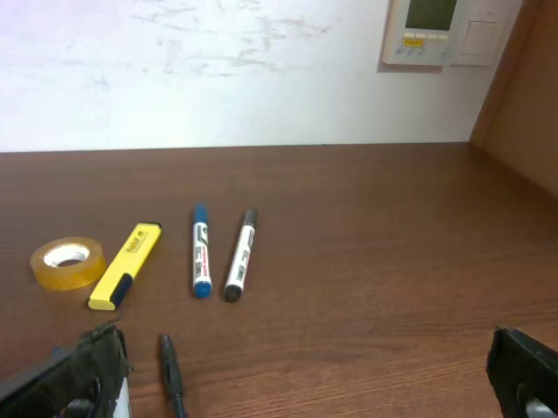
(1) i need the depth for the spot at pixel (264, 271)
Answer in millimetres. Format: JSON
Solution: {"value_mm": 376}
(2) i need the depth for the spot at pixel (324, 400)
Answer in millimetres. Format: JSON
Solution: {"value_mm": 264}
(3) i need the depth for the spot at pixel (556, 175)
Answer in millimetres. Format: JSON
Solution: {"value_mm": 554}
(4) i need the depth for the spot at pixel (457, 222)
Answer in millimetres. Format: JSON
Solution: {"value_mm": 473}
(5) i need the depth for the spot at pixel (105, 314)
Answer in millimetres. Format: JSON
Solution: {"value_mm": 323}
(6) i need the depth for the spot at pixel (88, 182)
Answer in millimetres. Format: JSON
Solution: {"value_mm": 504}
